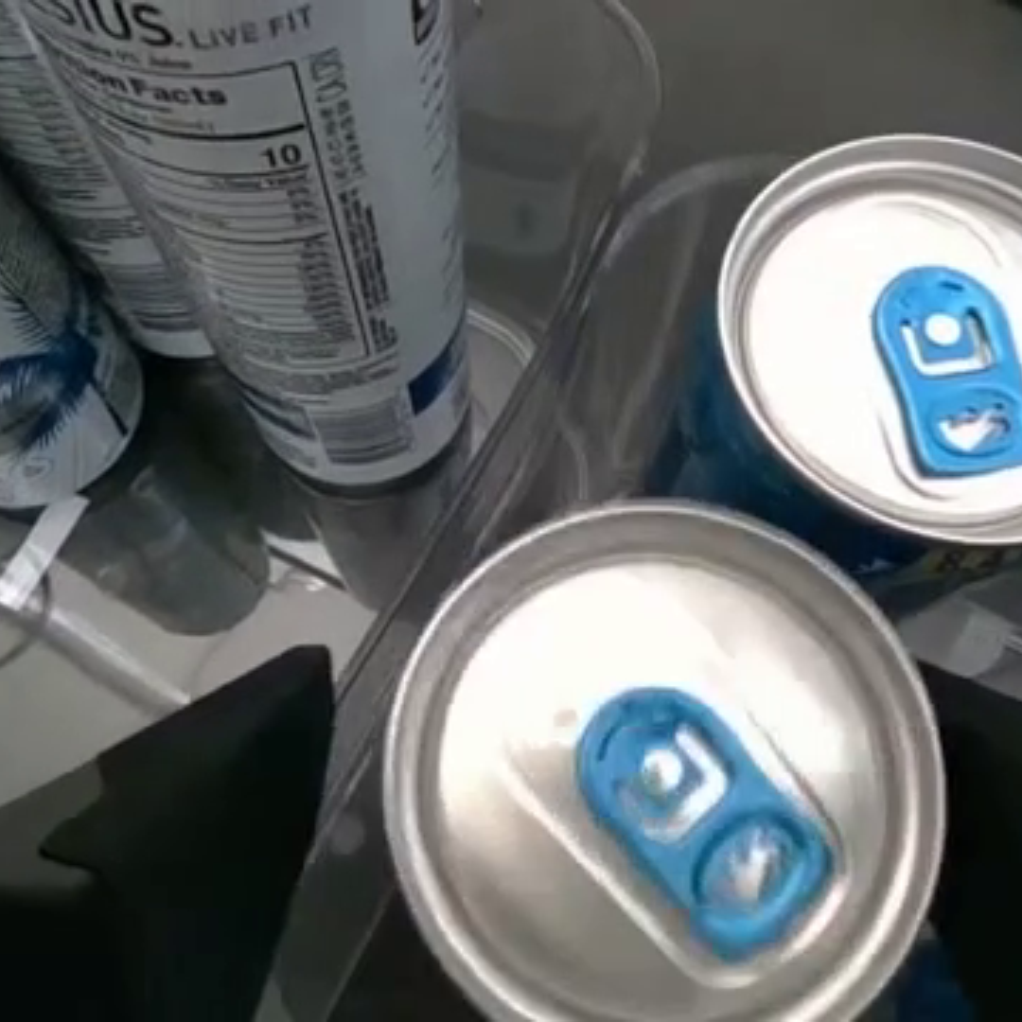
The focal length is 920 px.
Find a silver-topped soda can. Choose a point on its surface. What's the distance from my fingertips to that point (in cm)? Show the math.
Where the fingertips would meet: pixel (597, 673), depth ≈ 10.9 cm
Silver-topped soda can: pixel (662, 765), depth ≈ 8.8 cm
Forward = object depth − fingertip depth = 8.8 − 10.9 = -2.1 cm
Right of the fingertips ≈ 0.4 cm
Down from the fingertips ≈ 0.5 cm
Distance = √(forward² + right² + down²) = √((-2.1)² + 0.4² + 0.5²) = 2.2 cm
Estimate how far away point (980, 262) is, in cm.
10.7
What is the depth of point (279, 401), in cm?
19.0
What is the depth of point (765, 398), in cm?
9.9
